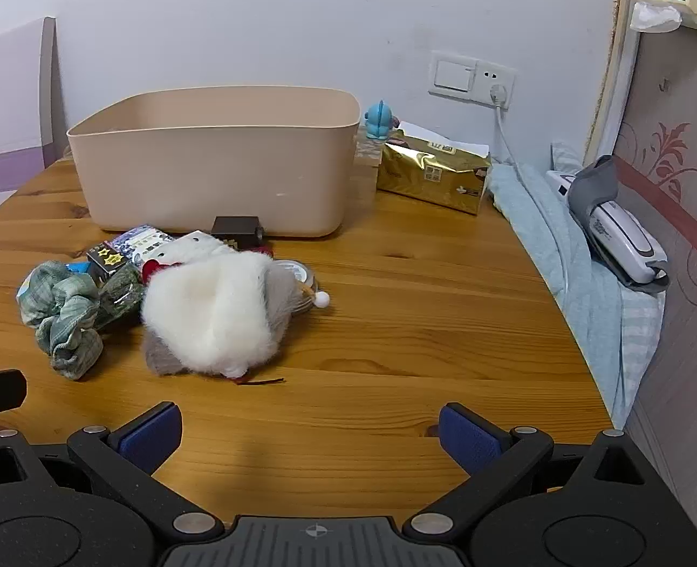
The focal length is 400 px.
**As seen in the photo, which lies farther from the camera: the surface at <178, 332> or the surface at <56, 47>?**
surface at <56, 47>

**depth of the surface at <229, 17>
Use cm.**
62.2

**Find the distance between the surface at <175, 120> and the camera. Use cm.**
48.1

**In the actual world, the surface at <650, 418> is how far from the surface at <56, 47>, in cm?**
142.8

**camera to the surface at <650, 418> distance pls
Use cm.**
57.4

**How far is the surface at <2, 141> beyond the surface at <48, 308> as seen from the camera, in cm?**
37.5

